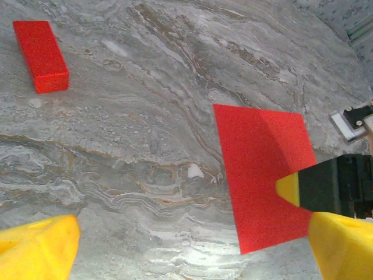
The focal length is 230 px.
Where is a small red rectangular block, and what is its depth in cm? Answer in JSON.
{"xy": [41, 56], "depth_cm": 20.6}
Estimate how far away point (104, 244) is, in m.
0.205
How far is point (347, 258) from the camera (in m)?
0.072
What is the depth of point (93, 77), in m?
0.254
